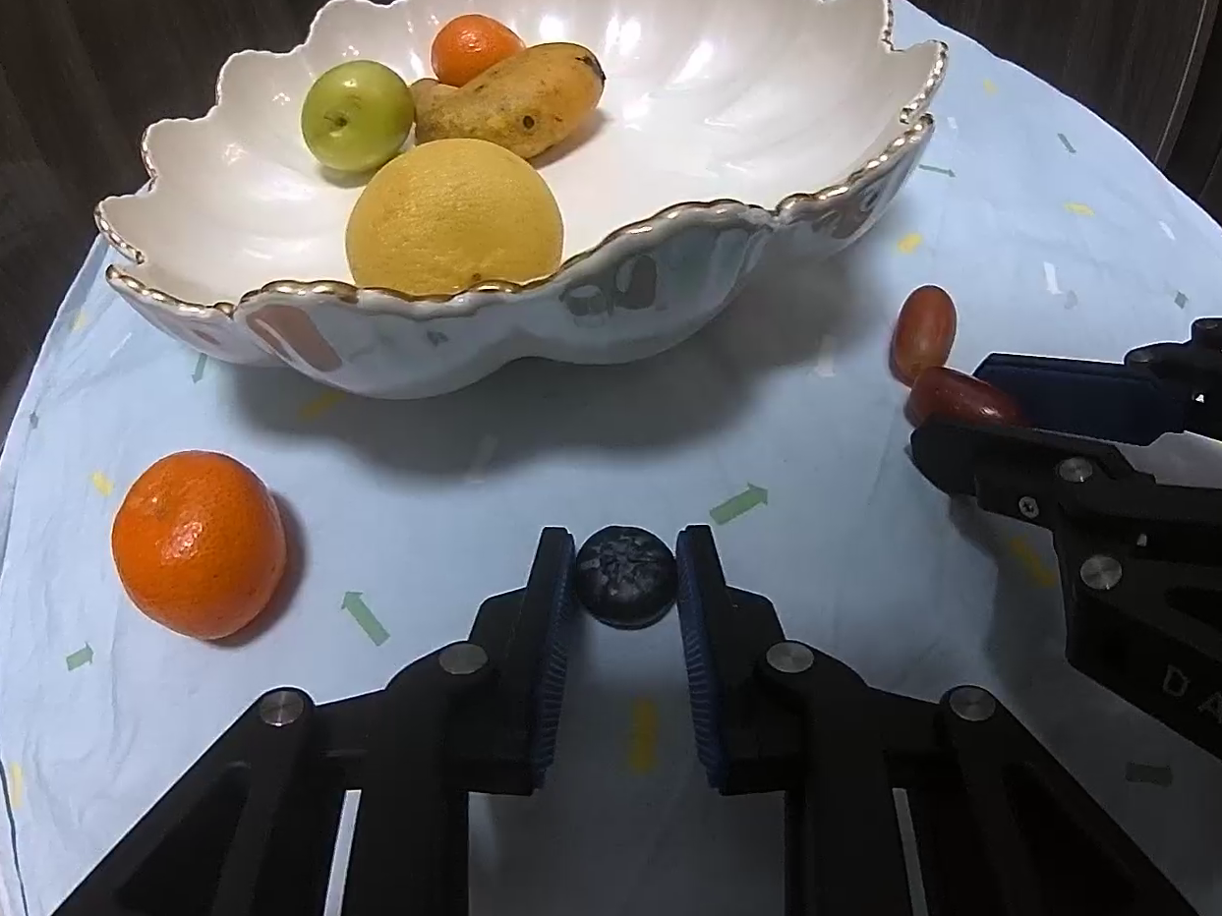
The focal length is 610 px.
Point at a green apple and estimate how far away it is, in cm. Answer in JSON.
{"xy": [355, 120], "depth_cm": 20.3}
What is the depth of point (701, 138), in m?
0.223
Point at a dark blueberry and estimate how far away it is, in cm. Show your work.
Location: (622, 577)
Opposite edges: (624, 526), (624, 628)
Size in the image = 628 - 526 = 102 px
Physical size: about 2.1 cm
Distance from the camera = focal length * physical size / size in the image = 610 * 2.1 / 102 = 12.6 cm
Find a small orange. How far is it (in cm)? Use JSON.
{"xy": [197, 529], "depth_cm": 10.3}
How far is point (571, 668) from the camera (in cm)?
11.3
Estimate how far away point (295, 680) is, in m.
0.111
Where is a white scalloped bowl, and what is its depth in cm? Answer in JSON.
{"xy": [759, 125], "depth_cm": 21.7}
